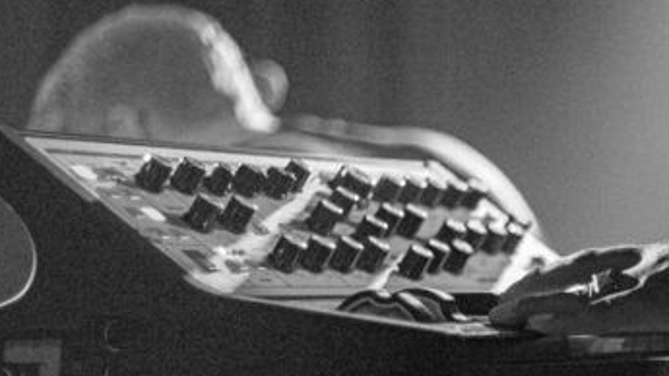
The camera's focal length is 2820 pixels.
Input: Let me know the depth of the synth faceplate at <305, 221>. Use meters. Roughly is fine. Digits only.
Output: 1.4
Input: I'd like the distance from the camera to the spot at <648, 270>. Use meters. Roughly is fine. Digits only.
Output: 1.2
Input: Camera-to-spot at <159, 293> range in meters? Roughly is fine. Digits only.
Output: 1.3
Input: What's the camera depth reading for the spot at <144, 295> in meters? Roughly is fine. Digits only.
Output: 1.3
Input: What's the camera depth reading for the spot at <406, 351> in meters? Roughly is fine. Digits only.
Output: 1.2
